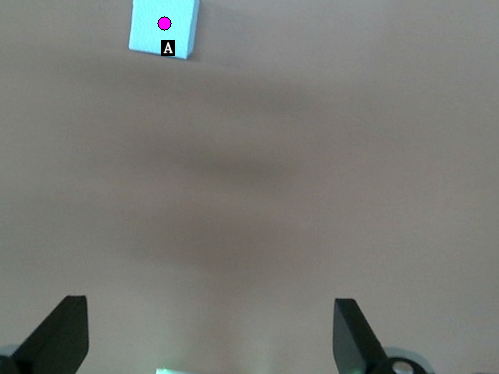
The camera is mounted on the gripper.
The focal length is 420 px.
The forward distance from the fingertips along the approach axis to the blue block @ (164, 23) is 10.5 inches.
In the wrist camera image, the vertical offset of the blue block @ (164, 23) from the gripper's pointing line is 6.5 inches up.
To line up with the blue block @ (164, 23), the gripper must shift left.
